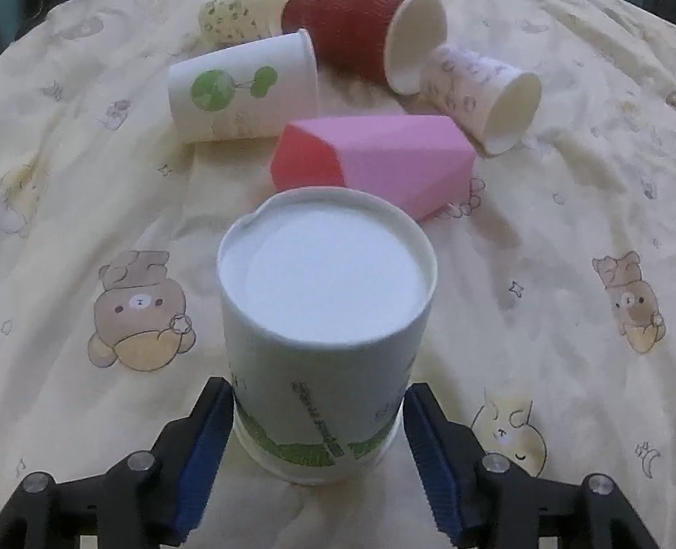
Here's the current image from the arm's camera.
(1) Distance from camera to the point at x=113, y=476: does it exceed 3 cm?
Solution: Yes
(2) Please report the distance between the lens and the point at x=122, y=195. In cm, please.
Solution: 19.1 cm
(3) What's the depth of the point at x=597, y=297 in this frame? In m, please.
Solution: 0.187 m
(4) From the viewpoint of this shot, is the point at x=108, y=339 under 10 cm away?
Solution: No
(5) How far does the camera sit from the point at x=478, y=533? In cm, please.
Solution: 6.1 cm
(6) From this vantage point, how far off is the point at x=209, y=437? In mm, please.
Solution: 88 mm
